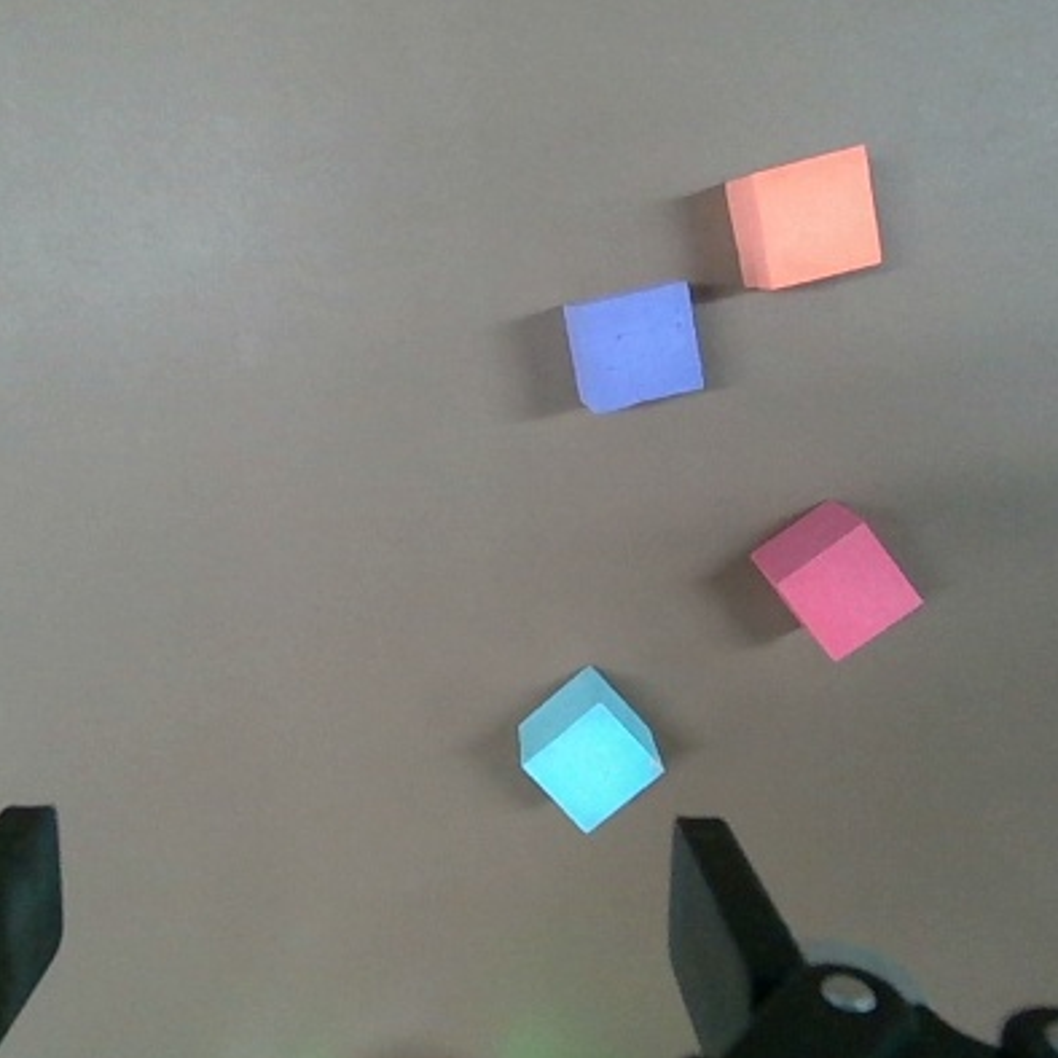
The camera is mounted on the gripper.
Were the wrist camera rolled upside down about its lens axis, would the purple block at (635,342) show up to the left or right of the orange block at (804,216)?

right

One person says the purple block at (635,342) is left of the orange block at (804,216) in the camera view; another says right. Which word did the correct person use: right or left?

left

